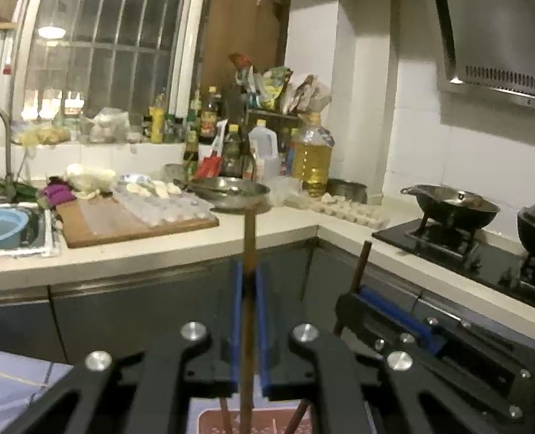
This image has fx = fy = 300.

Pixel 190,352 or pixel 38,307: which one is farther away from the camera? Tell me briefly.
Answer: Looks like pixel 38,307.
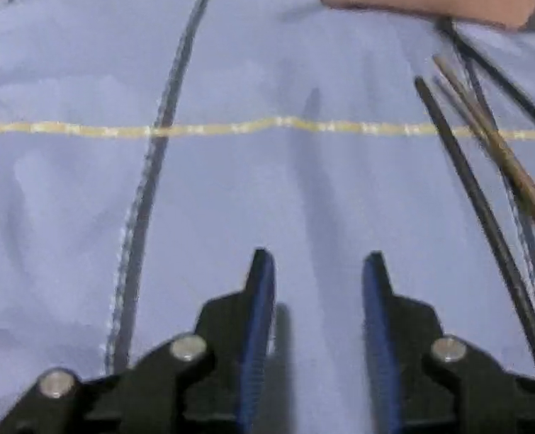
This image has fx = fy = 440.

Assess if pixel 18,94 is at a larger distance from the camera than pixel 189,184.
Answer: Yes
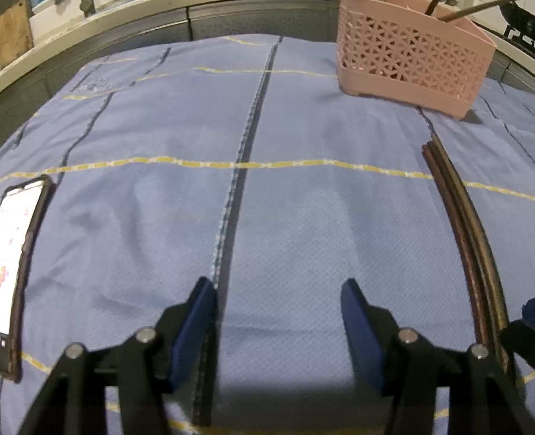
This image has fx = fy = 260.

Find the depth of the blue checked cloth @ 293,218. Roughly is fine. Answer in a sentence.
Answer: The depth is 0.14 metres.
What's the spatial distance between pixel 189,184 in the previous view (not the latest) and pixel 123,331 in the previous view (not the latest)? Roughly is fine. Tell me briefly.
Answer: Roughly 0.07 metres.
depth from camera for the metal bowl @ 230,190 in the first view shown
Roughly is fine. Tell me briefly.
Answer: About 0.95 metres from the camera.
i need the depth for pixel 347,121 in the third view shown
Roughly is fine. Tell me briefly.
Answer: 0.20 metres or so.
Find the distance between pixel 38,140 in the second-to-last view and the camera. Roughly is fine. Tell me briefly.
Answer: Close to 0.19 metres.
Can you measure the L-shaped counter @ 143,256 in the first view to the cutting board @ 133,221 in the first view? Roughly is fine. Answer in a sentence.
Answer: It comes to 0.14 metres.
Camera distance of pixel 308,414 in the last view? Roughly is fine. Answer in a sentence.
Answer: I'd say 0.09 metres.
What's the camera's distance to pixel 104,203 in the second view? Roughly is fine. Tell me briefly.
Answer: About 0.17 metres.
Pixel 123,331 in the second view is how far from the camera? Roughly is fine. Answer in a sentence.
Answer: It's roughly 0.15 metres from the lens.
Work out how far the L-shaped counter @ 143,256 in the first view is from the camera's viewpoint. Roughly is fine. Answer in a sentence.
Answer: It's 0.57 metres away.
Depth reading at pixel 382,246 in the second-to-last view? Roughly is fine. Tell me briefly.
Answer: About 0.16 metres.
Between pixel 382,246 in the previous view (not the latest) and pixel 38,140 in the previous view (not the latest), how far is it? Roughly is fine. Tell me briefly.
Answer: roughly 0.16 metres
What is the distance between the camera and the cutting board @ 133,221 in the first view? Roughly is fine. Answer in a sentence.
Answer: I'd say 0.67 metres.
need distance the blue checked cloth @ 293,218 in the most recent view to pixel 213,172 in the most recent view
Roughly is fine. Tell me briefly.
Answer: Estimated: 0.06 metres.
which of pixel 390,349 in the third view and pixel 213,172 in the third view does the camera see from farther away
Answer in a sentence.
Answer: Pixel 213,172 in the third view lies farther out.
